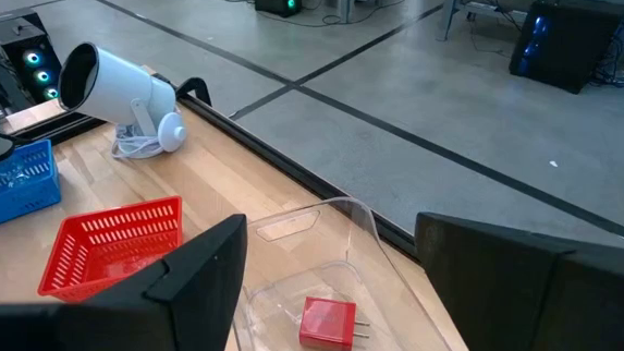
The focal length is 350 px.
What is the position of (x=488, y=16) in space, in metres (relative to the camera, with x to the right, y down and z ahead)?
(1.678, -1.509, 3.368)

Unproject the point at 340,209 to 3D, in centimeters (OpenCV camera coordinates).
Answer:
(3.2, 3.9, 40.6)

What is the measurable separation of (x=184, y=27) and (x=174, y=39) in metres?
0.275

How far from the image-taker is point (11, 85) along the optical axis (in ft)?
6.308

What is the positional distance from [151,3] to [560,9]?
154.20 inches

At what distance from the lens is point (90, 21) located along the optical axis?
3.586 m

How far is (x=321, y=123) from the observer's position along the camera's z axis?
86.04 inches

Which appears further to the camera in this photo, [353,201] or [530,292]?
[353,201]

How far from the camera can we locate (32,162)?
55.6cm

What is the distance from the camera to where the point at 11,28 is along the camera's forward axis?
2.142 m

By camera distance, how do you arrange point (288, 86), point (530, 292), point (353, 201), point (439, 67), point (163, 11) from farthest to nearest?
point (163, 11) → point (439, 67) → point (288, 86) → point (353, 201) → point (530, 292)

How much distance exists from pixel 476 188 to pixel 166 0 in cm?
396.0

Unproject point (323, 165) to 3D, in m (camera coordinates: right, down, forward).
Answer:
(0.062, -0.056, 1.902)

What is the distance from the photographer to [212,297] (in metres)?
0.076

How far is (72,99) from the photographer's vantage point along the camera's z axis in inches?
21.48

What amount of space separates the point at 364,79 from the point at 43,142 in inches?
89.40

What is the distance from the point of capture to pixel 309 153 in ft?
6.477

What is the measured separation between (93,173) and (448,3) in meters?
3.187

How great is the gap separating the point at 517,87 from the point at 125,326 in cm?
287.0

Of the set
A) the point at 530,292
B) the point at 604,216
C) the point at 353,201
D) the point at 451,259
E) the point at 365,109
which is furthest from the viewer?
the point at 365,109

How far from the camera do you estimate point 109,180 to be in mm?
585

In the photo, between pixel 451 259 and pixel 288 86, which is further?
pixel 288 86

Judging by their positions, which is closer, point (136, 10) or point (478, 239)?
point (478, 239)
